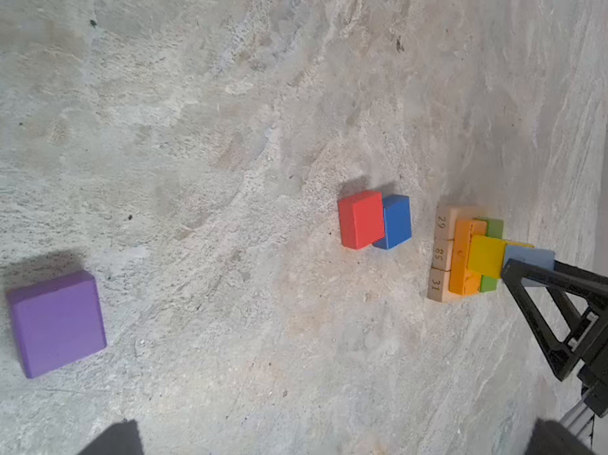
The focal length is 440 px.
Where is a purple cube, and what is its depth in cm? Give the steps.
Position in the image: (58, 322)
Edges: (47, 281), (70, 362)
Size in pixels = sqrt((70 - 47)^2 + (362 - 281)^2) = 84 px
Actual size: about 3.2 cm
Distance from the camera = focal length * actual size / size in pixels = 440 * 3.2 / 84 = 16.8 cm
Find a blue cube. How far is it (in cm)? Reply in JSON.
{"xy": [394, 203], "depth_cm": 31.7}
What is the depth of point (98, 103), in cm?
19.2
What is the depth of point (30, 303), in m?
0.17
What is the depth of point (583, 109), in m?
0.61
